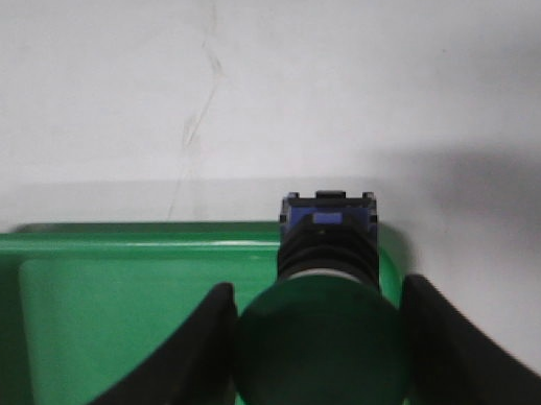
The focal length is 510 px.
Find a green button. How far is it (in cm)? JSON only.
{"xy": [321, 363], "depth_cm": 10.2}
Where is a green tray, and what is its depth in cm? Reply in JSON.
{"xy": [84, 298], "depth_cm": 31.0}
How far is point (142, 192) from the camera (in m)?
0.30
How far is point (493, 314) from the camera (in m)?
0.28
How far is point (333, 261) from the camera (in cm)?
12.0
